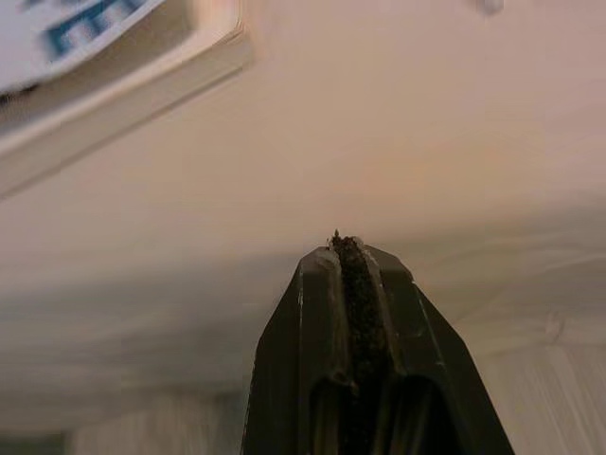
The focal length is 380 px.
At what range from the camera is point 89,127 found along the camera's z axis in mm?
139

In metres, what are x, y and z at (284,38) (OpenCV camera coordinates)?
(-0.007, -0.072, 0.150)

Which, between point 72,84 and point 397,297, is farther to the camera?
point 72,84

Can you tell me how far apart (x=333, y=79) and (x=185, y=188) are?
0.218 ft

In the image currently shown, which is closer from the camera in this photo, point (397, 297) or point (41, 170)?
point (397, 297)

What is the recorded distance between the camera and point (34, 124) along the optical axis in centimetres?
13.7

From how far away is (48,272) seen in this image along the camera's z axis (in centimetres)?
12.9

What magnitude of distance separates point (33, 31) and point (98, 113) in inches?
1.27

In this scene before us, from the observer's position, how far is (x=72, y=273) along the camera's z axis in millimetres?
129

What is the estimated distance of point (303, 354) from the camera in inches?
2.40

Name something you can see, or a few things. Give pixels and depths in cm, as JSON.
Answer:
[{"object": "book", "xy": [105, 66], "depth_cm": 13.9}]

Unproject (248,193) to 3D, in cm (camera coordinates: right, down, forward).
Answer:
(-1.7, -1.0, 12.6)

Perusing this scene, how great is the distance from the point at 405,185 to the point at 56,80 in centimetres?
12.6

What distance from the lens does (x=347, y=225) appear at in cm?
11.8

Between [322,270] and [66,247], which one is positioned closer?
[322,270]

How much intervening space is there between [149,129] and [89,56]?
31mm

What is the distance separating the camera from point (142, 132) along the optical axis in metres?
0.14

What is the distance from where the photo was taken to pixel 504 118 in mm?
129
